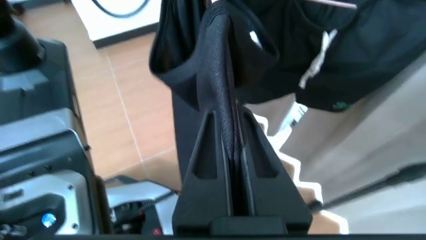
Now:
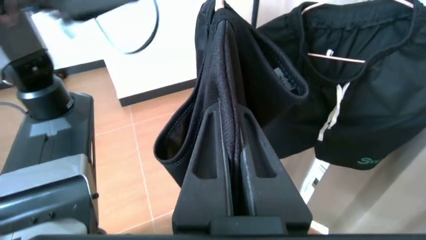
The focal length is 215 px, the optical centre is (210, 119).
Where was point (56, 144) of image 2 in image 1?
[36, 98]
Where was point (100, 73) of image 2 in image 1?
[65, 10]
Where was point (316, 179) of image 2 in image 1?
[294, 120]
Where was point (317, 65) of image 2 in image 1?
[307, 9]
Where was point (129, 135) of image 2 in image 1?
[109, 81]
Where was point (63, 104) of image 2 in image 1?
[33, 54]
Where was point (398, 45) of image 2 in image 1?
out of view
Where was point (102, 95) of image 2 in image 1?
[72, 36]
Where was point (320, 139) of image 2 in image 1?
[301, 86]
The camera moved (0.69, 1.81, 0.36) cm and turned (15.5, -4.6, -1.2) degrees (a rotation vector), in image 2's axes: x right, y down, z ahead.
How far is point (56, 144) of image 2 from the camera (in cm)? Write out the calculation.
Same point in image 1: (36, 98)
Lens distortion: small
With the camera's turn undone = (36, 98) rotated by (-15.5, 4.6, 1.2) degrees = (62, 153)
Parallax in y = 153 - 144 = 9 px, too small to triangulate
Estimated depth ~ 43.1 cm
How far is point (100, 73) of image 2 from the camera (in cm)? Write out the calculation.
Same point in image 1: (65, 10)
Lens distortion: small
With the camera's turn undone = (65, 10) rotated by (-15.5, 4.6, 1.2) degrees = (102, 77)
Parallax in y = 77 - 73 = 4 px, too small to triangulate
Estimated depth ~ 221.5 cm
